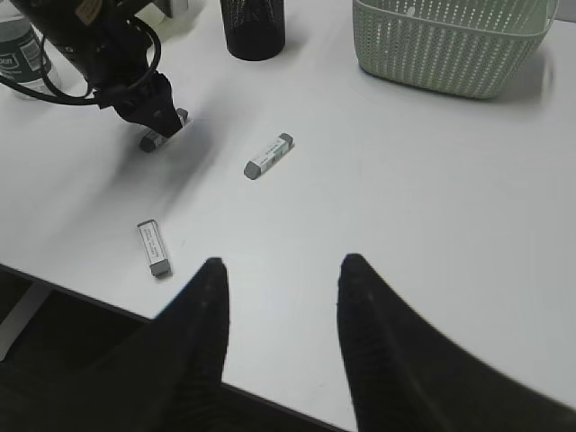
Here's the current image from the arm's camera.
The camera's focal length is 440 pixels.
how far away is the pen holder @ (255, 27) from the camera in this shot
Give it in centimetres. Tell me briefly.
Looking through the camera, the pen holder @ (255, 27) is about 52.4 centimetres away.

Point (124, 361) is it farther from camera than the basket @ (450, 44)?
No.

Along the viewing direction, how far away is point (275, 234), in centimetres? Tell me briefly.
In this image, the depth of point (275, 234) is roughly 39.4 centimetres.

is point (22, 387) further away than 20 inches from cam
Yes.

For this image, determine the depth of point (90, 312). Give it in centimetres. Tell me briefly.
The depth of point (90, 312) is 37.6 centimetres.

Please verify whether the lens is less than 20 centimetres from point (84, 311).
No.

